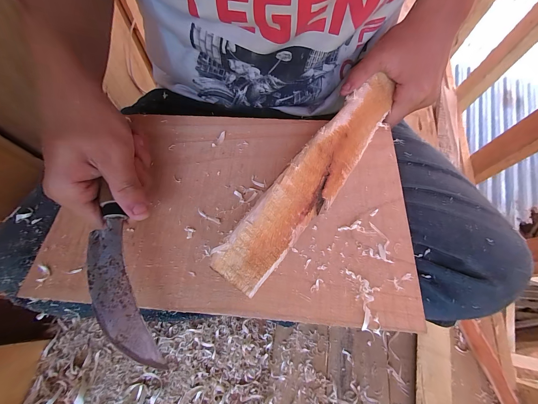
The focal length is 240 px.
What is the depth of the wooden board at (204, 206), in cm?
22.9
